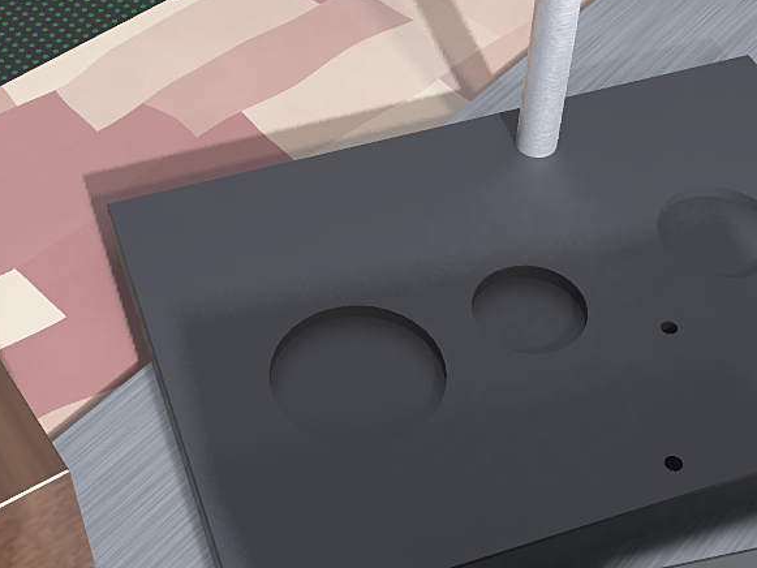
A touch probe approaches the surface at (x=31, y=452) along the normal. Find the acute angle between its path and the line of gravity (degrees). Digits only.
0
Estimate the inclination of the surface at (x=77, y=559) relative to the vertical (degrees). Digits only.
0
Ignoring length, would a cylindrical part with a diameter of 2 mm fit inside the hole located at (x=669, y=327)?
Yes
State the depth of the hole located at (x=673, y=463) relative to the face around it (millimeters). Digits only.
5
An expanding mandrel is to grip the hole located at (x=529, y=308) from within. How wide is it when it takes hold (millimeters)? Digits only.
28
